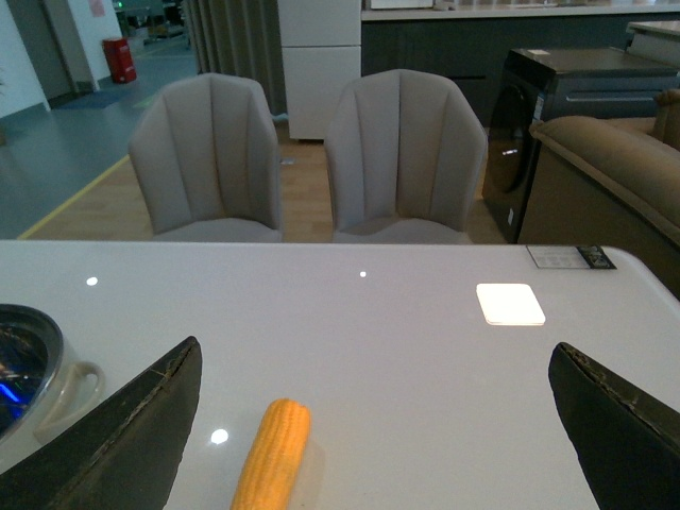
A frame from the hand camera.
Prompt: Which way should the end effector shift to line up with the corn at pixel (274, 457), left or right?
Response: left

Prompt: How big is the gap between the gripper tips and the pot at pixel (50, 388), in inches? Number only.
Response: 14.7

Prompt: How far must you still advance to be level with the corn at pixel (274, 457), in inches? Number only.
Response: 6.5

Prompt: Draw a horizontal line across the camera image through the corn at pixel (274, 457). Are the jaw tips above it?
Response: yes

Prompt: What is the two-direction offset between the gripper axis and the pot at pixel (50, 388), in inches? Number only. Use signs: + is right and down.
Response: (-10.1, 8.0)

